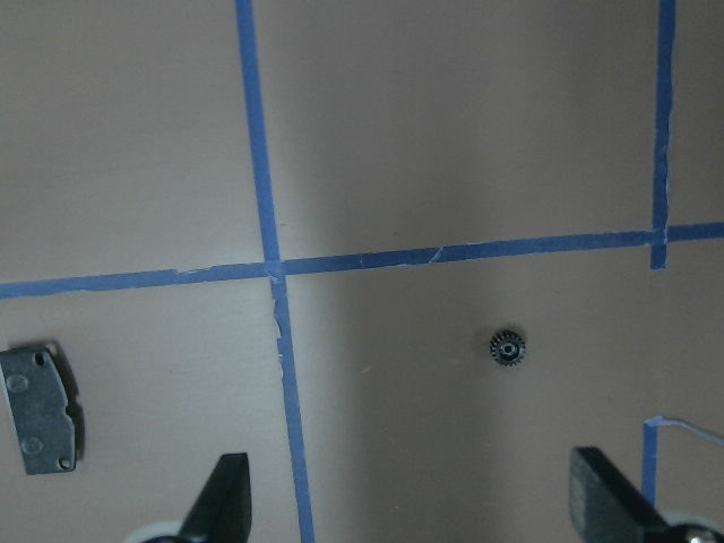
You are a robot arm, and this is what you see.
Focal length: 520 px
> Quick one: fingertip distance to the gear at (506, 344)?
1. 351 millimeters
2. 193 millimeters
2
